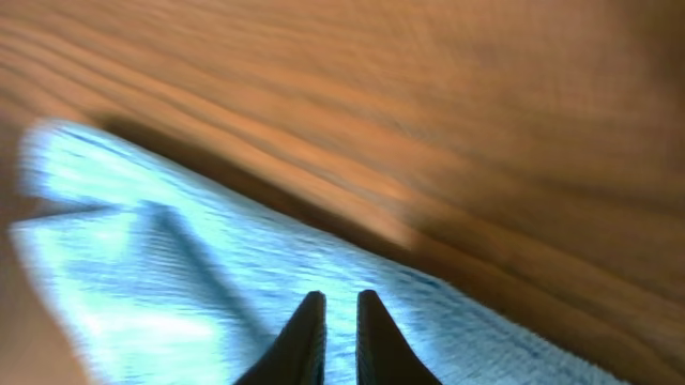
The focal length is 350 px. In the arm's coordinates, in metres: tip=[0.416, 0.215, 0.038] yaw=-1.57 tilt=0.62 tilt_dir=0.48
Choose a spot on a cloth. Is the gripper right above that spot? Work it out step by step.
Cloth: at (174, 271)
Going straight down, the gripper lands at: (376, 290)
Error right in the picture ≈ -0.089 m
Error up in the picture ≈ 0.005 m
Picture right, in the arm's axes = (cos(yaw), sin(yaw)) = (cos(-1.57), sin(-1.57)) = (0.001, -1.000)
Picture up, in the arm's axes = (-sin(yaw), cos(yaw)) = (1.000, 0.001)
Move = error right · picture right + error up · picture up = -0.089 · (0.001, -1.000) + 0.005 · (1.000, 0.001) = (0.005, 0.089) m
Target = tip + move = (0.416, 0.215) + (0.005, 0.089) = (0.421, 0.304) m
Distance to move = √(0.005² + 0.089²) = 0.089 m
Lined up (within 0.02 m)? 0.089 ≥ 0.02, so no
